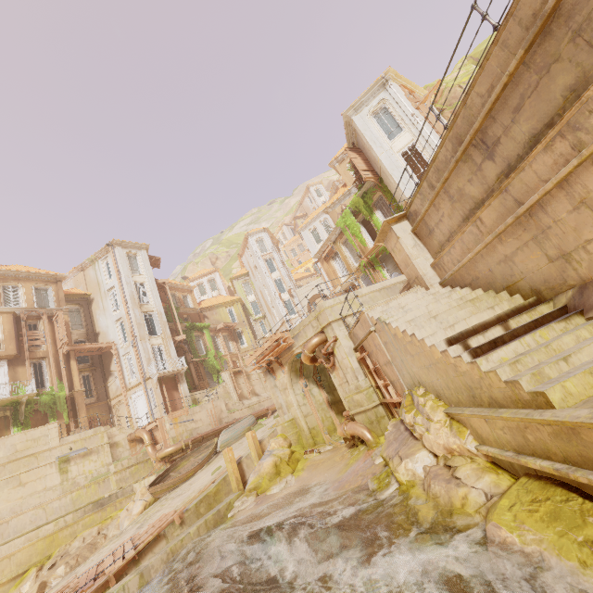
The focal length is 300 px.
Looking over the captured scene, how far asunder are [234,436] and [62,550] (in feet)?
33.7

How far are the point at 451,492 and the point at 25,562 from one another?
21.2 metres

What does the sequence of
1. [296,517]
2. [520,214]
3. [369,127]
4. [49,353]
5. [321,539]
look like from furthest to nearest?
[49,353] → [369,127] → [296,517] → [321,539] → [520,214]

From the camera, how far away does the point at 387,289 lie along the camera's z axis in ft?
49.9

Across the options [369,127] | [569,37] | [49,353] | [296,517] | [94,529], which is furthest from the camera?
[49,353]

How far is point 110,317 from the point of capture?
31.5 metres

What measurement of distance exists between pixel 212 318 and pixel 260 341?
1042 inches

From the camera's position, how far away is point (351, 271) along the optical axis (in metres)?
27.8

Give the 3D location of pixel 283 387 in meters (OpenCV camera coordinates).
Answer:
(-0.75, 5.48, 17.80)

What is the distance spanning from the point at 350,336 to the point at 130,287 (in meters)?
27.2

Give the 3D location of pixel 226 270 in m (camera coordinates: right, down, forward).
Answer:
(-17.21, -6.50, 72.94)

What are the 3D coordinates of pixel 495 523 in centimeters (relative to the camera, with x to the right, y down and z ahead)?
(298, 340, 445)

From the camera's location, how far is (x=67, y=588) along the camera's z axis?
1051 cm

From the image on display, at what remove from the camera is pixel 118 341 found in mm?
30562

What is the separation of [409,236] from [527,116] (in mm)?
5089

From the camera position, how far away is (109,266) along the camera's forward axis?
33.2m

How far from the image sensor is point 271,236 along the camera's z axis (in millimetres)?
51750

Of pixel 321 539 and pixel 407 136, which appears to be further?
pixel 407 136

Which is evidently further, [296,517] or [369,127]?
[369,127]

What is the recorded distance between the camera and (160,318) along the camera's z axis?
32.3m

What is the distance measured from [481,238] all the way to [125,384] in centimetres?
3215

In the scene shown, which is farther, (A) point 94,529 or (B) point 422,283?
(A) point 94,529

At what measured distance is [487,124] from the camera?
6379mm
